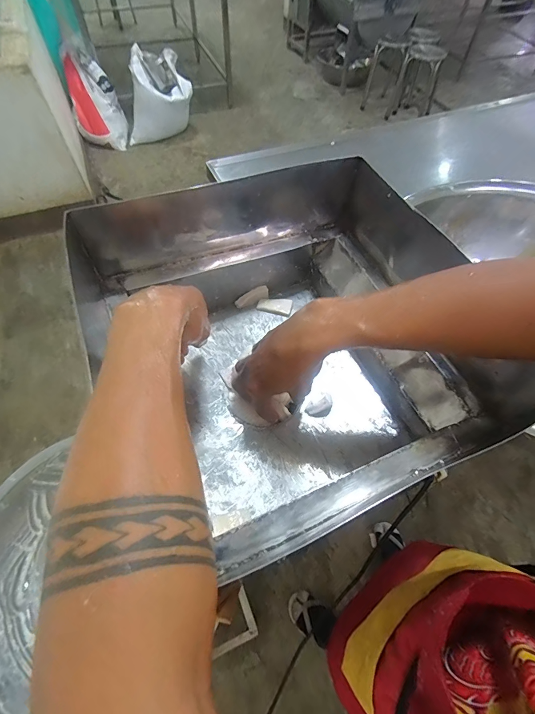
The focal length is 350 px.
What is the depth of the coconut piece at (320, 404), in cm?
44.6
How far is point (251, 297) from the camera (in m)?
0.520
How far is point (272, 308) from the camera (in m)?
0.523
